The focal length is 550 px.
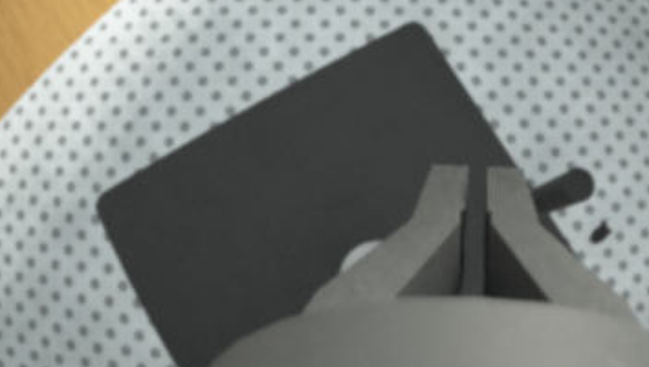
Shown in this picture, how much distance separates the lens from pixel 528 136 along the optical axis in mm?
455

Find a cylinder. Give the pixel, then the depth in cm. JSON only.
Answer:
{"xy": [563, 191], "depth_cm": 35.8}

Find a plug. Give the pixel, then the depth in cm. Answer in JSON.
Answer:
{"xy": [602, 232], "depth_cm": 43.3}

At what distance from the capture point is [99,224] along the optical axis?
0.458 m

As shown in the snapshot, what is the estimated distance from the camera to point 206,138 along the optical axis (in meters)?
0.466

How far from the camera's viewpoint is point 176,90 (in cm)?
47.5

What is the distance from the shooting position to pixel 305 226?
0.451 metres

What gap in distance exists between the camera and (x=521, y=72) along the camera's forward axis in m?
0.465

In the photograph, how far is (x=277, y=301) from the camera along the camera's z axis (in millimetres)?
442
